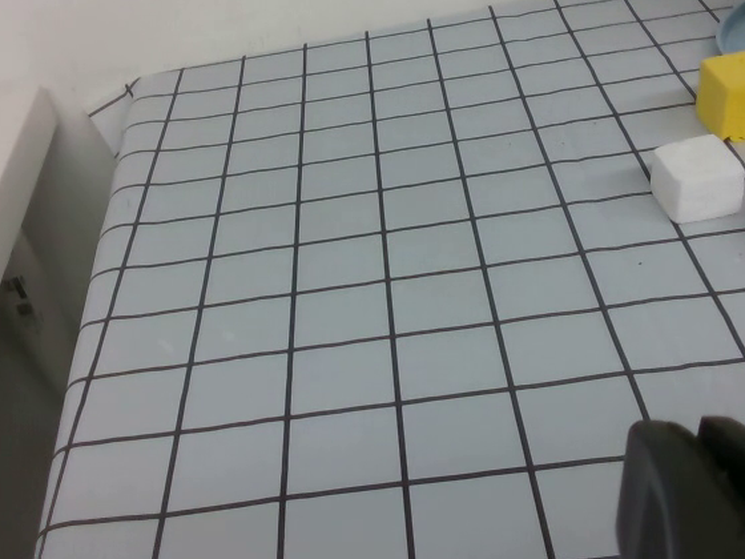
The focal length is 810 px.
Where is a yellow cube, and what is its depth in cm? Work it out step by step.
Pixel: (743, 93)
Opposite edges: (744, 51), (744, 139)
Size in the image = 139 − 51 = 88 px
Physical size ≈ 4.8 cm
Depth = focal length × physical size / size in the image = 810 × 4.8 / 88 = 44.2 cm
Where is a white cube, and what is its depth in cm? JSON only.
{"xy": [696, 179], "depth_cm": 38.3}
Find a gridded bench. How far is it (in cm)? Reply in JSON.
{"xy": [349, 320], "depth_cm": 36.9}
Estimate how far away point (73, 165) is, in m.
0.658
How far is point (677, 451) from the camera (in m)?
0.100
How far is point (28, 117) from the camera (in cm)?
57.5
